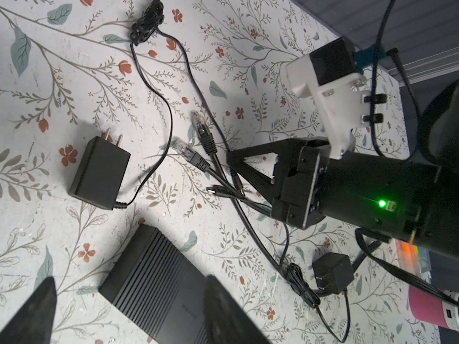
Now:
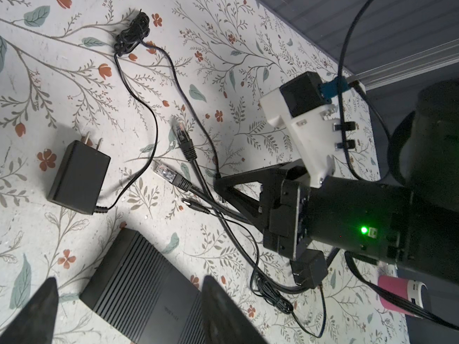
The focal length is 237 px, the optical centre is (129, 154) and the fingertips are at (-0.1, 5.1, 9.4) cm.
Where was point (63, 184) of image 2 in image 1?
[84, 179]
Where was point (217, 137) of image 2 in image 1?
[237, 135]
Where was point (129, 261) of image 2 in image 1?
[148, 257]
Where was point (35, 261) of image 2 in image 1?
[56, 254]
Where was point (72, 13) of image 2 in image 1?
[93, 11]
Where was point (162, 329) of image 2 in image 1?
[180, 326]
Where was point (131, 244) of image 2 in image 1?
[149, 240]
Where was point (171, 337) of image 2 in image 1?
[188, 334]
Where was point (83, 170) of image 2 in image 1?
[103, 165]
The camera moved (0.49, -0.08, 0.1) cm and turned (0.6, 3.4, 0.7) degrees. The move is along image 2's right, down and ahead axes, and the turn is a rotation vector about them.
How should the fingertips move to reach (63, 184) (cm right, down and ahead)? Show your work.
Same point in image 1: (84, 179)
Lens distortion: small
Without the rotation = (84, 179) rotated by (-0.6, -3.4, -0.7) degrees = (70, 183)
Parallax in x = 70 − 63 = 7 px, too small to triangulate
Depth by eye ≈ 18.1 cm
Right of the camera ≈ -5.0 cm
Down from the camera ≈ 2.1 cm
From the fingertips = (right, down, depth) − fingertips = (-5.0, 2.1, 18.1) − (-0.1, 5.1, 9.4) = (-4.9, -3.0, 8.7) cm
Between the fingers? no
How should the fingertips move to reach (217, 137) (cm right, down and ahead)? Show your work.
Same point in image 1: (237, 135)
Lens distortion: small
Without the rotation = (237, 135) rotated by (-0.6, -3.4, -0.7) degrees = (220, 137)
Parallax in x = 220 − 217 = 3 px, too small to triangulate
Depth by eye ≈ 31.7 cm
Right of the camera = (x − centre x) × depth ÷ focal length = (217 − 129) × 31.7 ÷ 237 = 11.8 cm
Down from the camera = (y − centre y) × depth ÷ focal length = (137 − 154) × 31.7 ÷ 237 = -2.3 cm
From the fingertips = (right, down, depth) − fingertips = (11.8, -2.3, 31.7) − (-0.1, 5.1, 9.4) = (11.9, -7.4, 22.3) cm
Between the fingers? no
